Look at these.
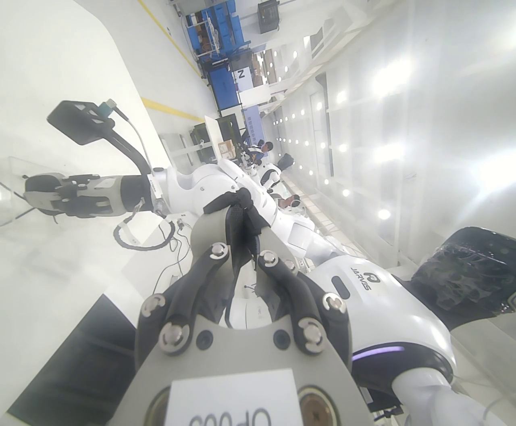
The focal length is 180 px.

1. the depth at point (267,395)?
1.9 inches.
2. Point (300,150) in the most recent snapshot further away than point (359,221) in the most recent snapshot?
Yes.
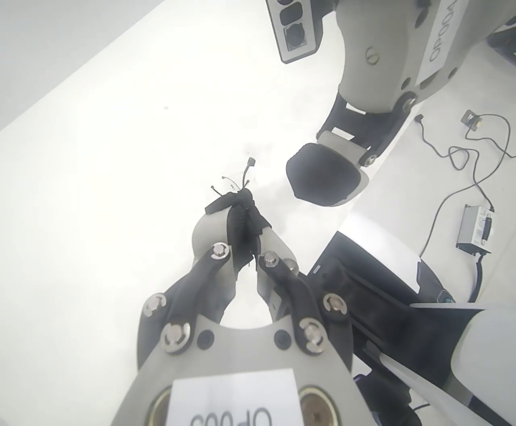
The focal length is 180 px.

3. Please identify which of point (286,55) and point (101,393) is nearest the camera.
Point (286,55).
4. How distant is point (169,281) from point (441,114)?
72.4 inches.
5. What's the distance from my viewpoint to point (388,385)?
23.4 inches.
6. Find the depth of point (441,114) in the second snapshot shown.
47.0 inches.
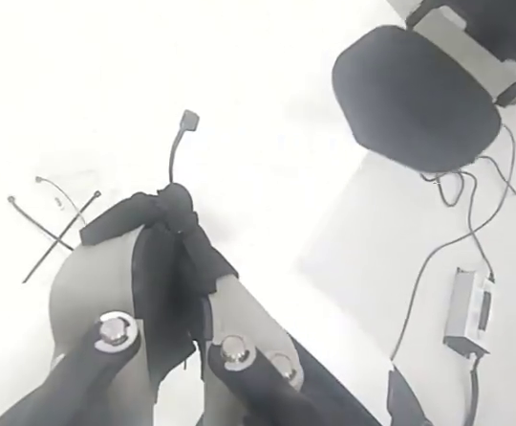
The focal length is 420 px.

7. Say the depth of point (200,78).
17.3 inches.
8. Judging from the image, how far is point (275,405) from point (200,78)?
15.9 inches.
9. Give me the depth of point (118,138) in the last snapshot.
14.7 inches.
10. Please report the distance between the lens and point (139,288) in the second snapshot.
11.9 inches.
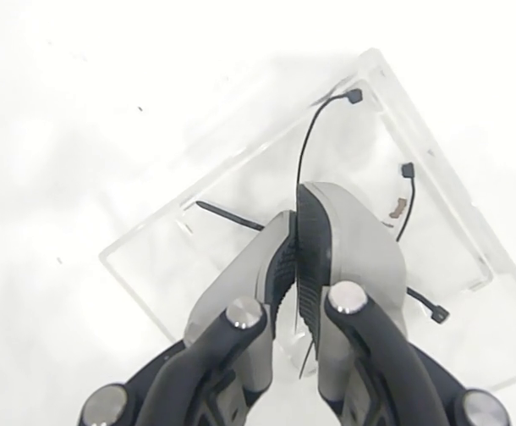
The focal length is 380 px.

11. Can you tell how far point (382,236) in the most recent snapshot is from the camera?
3.5 inches.
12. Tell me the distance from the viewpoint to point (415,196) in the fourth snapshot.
5.0 inches.
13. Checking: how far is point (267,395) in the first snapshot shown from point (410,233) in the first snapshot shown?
193.4 inches.
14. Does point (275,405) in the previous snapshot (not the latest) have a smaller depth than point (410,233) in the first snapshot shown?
Yes.
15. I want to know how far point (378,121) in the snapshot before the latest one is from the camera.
6.4 inches.
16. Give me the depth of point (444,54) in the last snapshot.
4.4 inches.
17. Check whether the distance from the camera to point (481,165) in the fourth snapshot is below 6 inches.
Yes.
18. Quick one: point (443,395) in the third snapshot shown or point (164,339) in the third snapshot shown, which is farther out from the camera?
Point (443,395) in the third snapshot shown.
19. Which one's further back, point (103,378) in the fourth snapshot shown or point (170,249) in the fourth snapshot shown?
Point (103,378) in the fourth snapshot shown.
